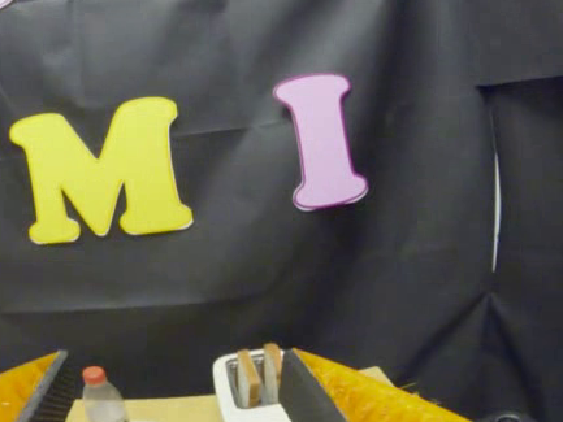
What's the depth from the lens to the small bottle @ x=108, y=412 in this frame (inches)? About 19.3in.
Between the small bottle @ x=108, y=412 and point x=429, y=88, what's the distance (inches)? Roughly 36.7in in a straight line.
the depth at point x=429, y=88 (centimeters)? 86.8cm or so.
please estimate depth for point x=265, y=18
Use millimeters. The camera is 798mm from point x=265, y=18.
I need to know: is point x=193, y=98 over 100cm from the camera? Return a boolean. false
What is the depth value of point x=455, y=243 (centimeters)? 91.2cm, roughly.
